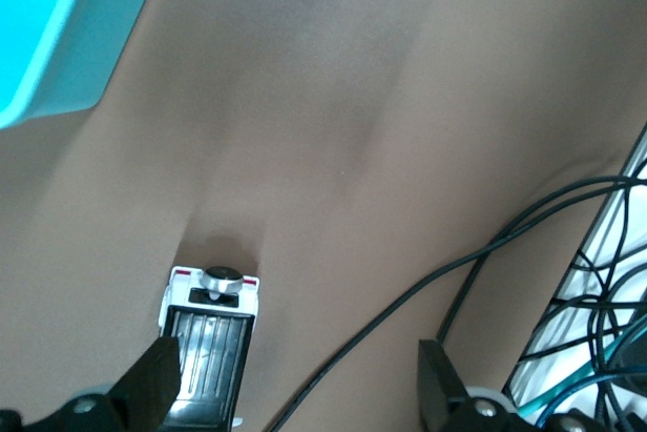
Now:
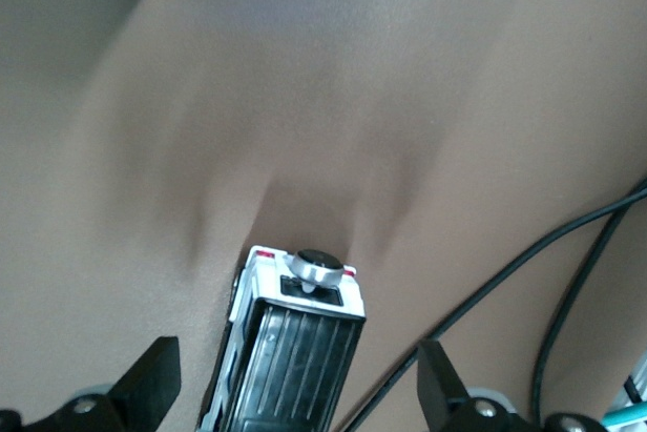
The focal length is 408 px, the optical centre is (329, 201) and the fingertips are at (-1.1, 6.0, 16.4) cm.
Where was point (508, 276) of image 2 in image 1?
[396, 309]
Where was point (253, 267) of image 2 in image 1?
[172, 283]
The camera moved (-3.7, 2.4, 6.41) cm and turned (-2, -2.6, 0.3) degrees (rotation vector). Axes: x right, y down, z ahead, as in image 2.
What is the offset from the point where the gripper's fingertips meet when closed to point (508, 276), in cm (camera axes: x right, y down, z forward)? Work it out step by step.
Same point in image 1: (396, 309)
Lens distortion: small
With the camera's turn undone = (396, 309) rotated by (2, 2.6, -0.3) degrees = (415, 294)
Disparity in x = 415 − 508 = -93 px
Pixels from centre = 415 − 329 = 86 px
Depth = (focal length × move right − pixels from centre × move ahead) / disparity = (408 × (-3.7) − 86 × 6.41) / (-93) = (-1509.6 − 551.26) / (-93) = -2060.86 / (-93) = 22.2 cm
Right of the camera = (x − centre x) × depth / focal length = (508 − 329) × 22.2 / 408 = 9.7 cm
Down from the camera = (y − centre y) × depth / focal length = (276 − 201) × 22.2 / 408 = 4.1 cm
From the fingertips = (right, down, depth) − fingertips = (9.7, 4.1, 22.2) − (-1.1, 6.0, 16.4) = (10.8, -1.9, 5.8) cm
Between the fingers? no
